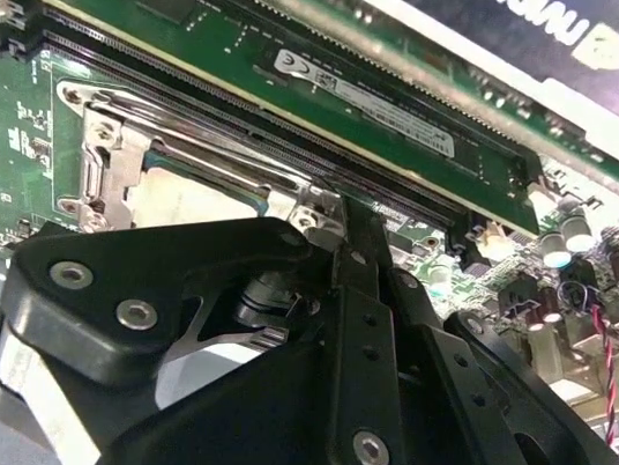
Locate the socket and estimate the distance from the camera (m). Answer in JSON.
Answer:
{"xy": [106, 163], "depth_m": 0.157}

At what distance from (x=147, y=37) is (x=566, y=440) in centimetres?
11.7

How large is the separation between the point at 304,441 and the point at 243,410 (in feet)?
0.03

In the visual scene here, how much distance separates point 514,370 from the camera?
0.11 metres

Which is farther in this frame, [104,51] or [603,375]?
[603,375]

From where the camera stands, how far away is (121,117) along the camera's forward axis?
14.3 cm

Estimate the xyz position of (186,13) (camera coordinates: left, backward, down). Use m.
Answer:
(0.027, -0.102, -0.048)

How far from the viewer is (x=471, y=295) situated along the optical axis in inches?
7.20

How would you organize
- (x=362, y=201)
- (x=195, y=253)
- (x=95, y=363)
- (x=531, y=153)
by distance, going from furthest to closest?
(x=362, y=201), (x=531, y=153), (x=195, y=253), (x=95, y=363)

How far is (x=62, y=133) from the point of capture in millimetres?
157

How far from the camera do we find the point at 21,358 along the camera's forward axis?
7.3 cm

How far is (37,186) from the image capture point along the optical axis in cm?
18.0

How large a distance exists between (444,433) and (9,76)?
157mm

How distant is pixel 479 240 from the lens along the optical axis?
0.14m

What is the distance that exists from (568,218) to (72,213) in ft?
0.61

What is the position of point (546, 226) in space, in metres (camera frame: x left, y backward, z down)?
(-0.079, -0.149, -0.002)

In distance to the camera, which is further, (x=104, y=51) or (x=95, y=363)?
(x=104, y=51)

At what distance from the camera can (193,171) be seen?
0.504ft
